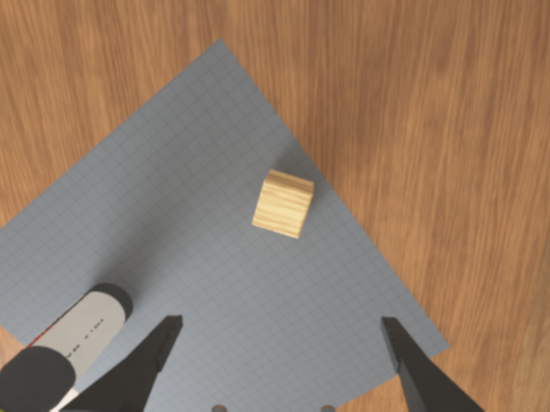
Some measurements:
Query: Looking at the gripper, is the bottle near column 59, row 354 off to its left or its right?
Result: Left.
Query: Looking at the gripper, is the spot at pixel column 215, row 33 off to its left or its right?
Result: Left.
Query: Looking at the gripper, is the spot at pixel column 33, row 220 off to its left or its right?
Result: Left.
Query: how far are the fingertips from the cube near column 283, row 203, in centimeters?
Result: 9.4cm.
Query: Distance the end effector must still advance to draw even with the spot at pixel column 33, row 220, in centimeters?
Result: 13.4cm.
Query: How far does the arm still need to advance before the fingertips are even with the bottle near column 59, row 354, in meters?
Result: 0.047m.
